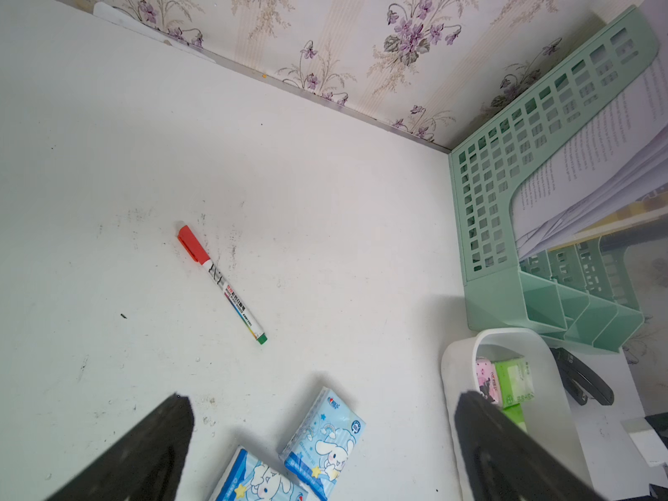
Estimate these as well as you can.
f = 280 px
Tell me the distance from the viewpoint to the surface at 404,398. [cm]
The depth is 35.4cm.

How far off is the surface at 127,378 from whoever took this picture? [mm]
242mm or so.

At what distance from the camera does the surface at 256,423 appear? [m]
Somewhere near 0.275m.

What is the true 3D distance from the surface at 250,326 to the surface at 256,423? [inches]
It comes to 3.4in.

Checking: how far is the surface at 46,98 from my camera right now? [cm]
It's about 28.2cm away.

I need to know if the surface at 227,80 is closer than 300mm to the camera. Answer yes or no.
No

